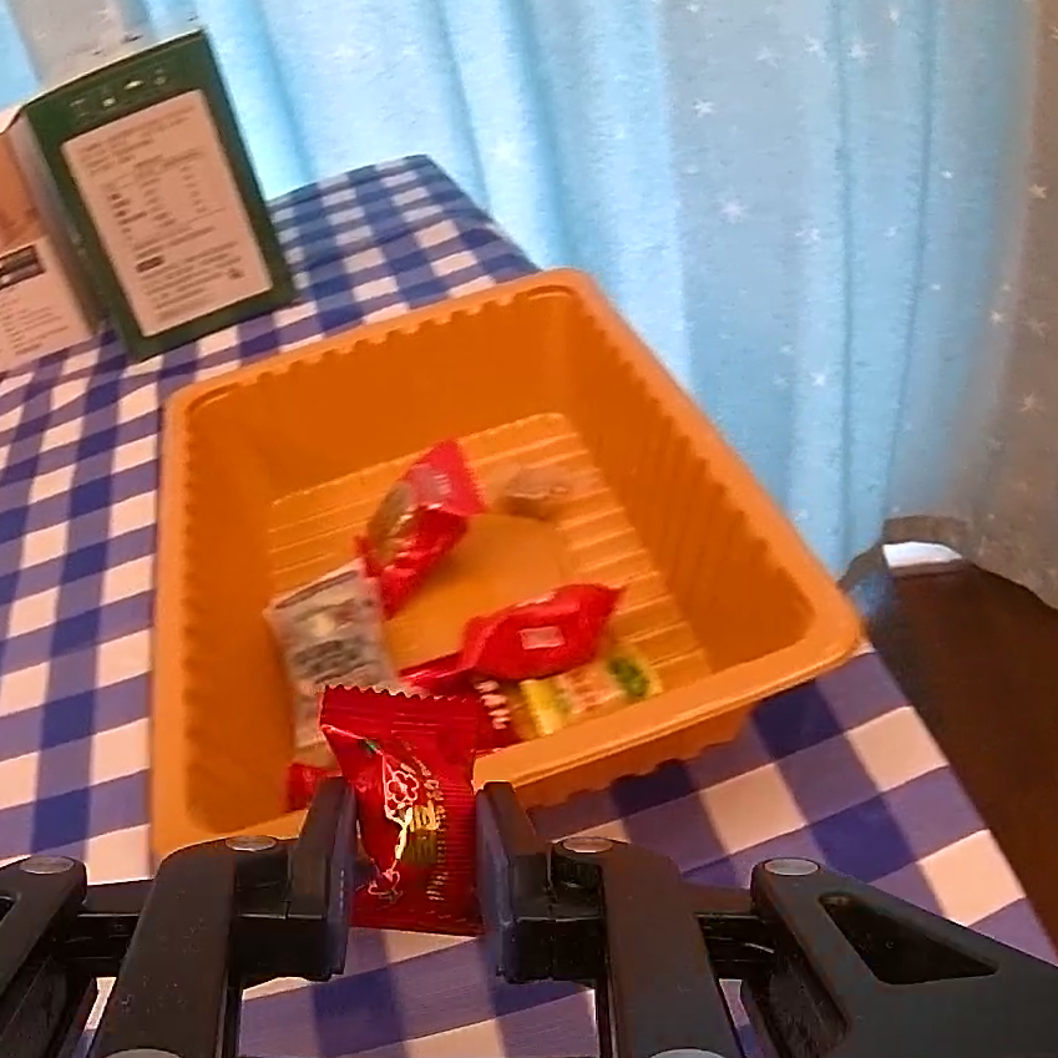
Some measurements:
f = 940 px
The direct distance between the red candy packet at (530,638) and the orange tray at (281,452) works out to 0.184 metres.
At its longest, the red candy packet at (530,638) measures roughly 0.056 metres.
The red candy packet at (530,638) has a width of 0.028 metres.
